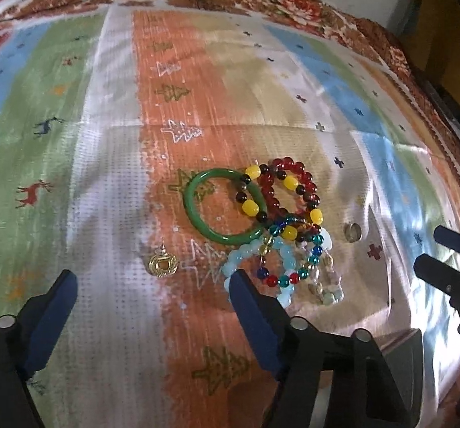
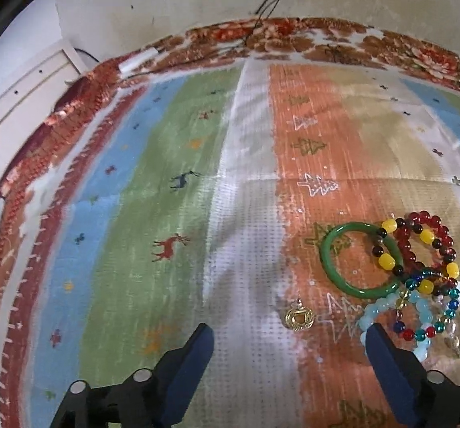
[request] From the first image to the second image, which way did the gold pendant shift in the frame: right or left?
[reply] right
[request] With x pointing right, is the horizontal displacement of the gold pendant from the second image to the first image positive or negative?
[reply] negative
